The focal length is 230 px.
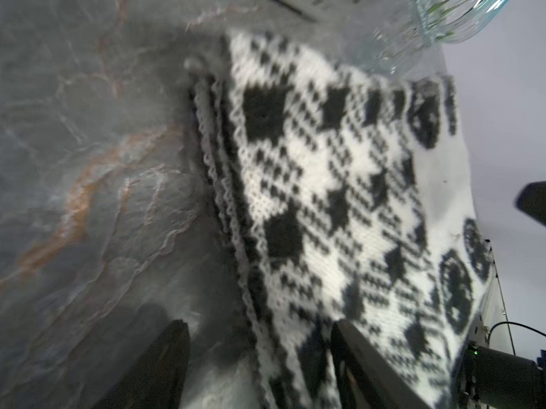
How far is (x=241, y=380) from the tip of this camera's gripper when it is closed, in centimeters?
4.2

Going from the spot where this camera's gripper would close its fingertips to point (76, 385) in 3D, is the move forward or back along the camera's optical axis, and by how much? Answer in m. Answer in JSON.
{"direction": "back", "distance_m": 0.020}

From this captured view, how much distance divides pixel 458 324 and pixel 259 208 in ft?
0.69

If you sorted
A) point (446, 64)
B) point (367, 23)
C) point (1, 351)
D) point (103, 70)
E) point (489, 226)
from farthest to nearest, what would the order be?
point (489, 226) → point (446, 64) → point (367, 23) → point (103, 70) → point (1, 351)

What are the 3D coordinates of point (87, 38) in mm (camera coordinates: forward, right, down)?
(88, -77, -65)

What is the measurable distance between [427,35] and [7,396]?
1.973ft

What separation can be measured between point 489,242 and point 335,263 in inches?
23.71

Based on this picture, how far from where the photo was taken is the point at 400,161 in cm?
16.6

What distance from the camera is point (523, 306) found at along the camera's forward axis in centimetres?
53.8

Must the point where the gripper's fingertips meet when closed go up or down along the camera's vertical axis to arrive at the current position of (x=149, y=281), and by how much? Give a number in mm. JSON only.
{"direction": "up", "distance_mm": 18}

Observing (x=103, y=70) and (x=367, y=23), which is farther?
(x=367, y=23)

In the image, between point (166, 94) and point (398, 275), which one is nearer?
point (166, 94)

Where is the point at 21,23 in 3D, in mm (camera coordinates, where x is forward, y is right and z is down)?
(75, -91, -61)

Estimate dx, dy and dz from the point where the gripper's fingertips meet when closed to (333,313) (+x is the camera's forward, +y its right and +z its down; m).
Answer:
(0.021, 0.037, 0.001)

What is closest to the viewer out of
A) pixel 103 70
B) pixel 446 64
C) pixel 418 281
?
pixel 103 70

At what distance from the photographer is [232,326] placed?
118 mm

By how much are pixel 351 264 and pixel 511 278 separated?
630 millimetres

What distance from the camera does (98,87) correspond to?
3.49 inches

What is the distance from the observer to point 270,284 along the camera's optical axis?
3.89 inches

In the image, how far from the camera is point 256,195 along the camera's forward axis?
97 millimetres

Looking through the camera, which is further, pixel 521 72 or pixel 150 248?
pixel 521 72

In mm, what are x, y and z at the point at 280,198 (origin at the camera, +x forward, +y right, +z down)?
(103, 3, -3)

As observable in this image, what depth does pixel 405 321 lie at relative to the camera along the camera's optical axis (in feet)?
0.51

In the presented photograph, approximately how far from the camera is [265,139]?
9.9cm

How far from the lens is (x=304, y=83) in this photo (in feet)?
0.35

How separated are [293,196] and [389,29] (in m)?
0.33
